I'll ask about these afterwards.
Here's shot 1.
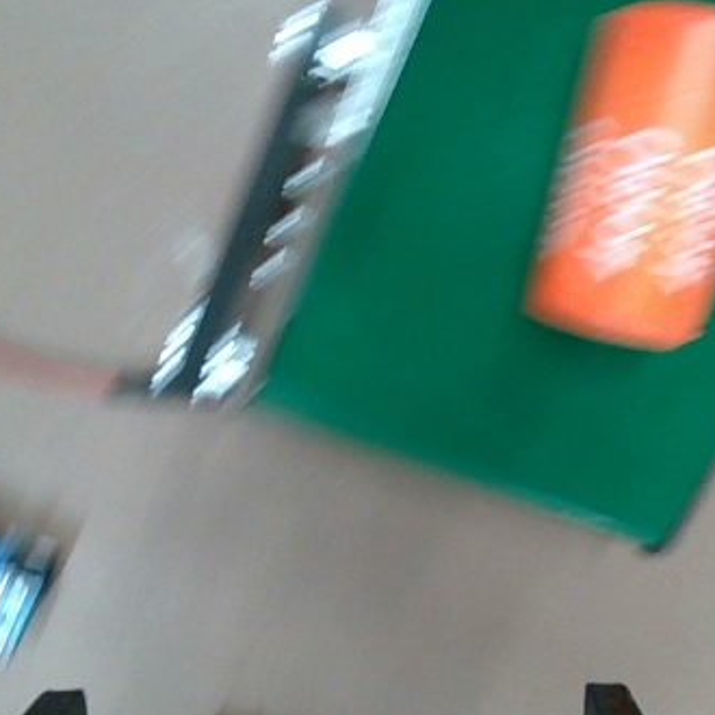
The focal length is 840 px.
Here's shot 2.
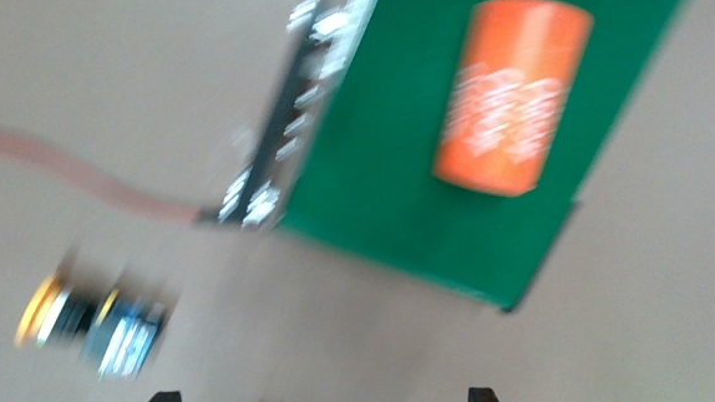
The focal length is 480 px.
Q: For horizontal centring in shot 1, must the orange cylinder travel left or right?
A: Left
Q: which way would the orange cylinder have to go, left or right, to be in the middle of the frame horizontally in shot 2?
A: Left
